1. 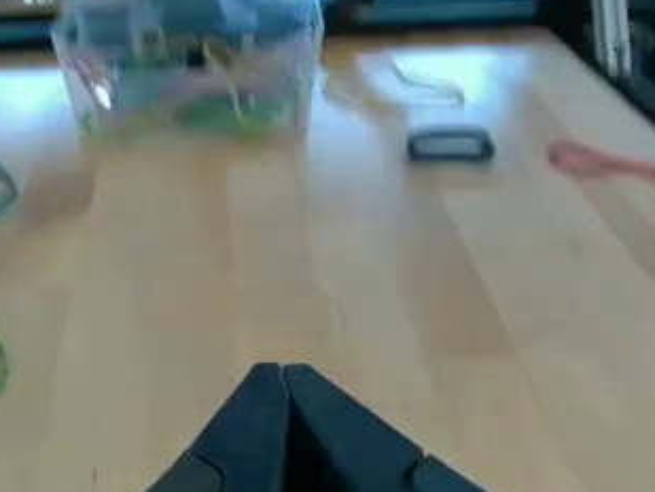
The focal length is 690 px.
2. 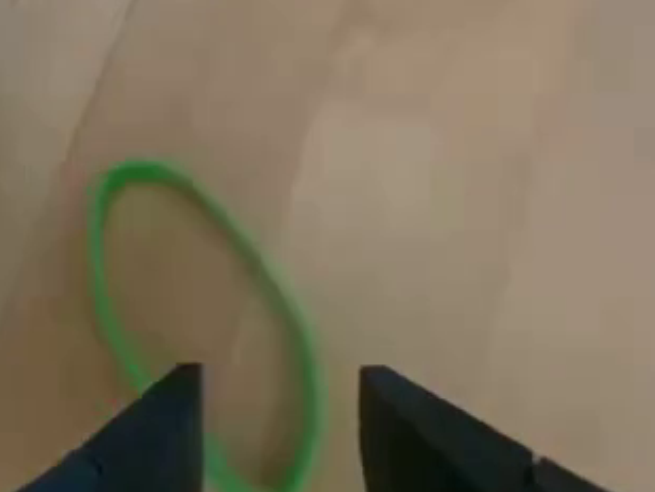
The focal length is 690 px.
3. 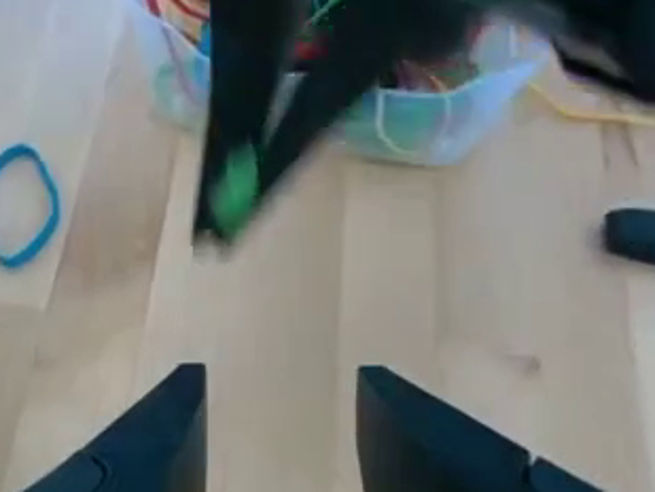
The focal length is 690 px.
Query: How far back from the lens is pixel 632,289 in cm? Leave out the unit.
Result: 37.6
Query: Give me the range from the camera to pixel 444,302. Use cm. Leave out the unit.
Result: 35.3
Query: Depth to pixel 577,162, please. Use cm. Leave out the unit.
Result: 41.2
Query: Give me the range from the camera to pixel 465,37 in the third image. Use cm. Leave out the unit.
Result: 15.8
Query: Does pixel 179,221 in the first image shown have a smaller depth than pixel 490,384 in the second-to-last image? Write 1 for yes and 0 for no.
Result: 0
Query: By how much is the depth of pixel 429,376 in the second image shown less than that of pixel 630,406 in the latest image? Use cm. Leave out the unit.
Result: 19.9
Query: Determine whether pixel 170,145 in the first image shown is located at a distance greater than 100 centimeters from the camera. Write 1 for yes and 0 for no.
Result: 0
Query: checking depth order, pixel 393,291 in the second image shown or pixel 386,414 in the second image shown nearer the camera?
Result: pixel 386,414 in the second image shown
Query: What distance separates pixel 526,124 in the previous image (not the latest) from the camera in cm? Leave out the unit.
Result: 15.8
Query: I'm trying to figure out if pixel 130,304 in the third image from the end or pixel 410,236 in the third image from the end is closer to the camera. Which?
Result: pixel 130,304 in the third image from the end
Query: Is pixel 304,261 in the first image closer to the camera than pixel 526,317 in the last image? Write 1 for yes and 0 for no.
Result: 0
